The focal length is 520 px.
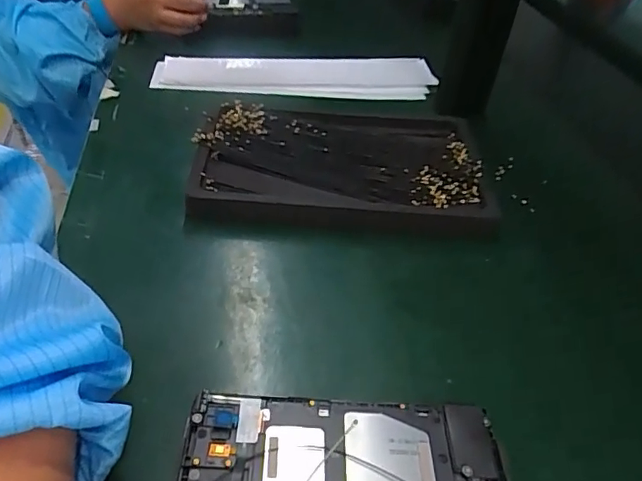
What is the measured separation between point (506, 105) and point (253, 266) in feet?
1.086

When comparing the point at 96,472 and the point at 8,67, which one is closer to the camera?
the point at 96,472

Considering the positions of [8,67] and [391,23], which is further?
[391,23]

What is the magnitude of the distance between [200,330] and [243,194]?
0.126 m

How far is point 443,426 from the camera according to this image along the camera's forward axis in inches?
10.33

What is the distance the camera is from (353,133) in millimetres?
482

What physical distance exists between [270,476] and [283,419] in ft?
0.093

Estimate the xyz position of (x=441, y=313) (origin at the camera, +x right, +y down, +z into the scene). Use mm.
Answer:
(82, 50, 354)

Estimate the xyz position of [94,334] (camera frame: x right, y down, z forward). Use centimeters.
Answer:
(-9.4, 3.9, 21.4)

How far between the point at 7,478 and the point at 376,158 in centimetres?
35.1

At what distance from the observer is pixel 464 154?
451 millimetres

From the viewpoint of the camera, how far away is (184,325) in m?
0.322

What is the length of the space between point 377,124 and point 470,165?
0.343ft

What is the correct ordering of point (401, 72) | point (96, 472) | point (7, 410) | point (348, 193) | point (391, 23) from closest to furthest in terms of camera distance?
point (7, 410) < point (96, 472) < point (348, 193) < point (401, 72) < point (391, 23)

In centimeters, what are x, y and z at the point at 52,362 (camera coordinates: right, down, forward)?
(-10.3, 4.7, 19.7)

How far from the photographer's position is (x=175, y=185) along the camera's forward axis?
1.401 feet

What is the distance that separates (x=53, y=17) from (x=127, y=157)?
303 millimetres

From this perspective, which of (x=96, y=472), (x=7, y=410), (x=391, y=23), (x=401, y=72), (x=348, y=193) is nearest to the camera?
(x=7, y=410)

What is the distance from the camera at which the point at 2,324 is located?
20.1cm

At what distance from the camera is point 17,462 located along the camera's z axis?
0.608 ft

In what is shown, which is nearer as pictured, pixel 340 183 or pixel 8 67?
pixel 340 183

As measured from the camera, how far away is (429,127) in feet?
1.622

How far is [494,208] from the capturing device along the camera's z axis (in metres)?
0.406
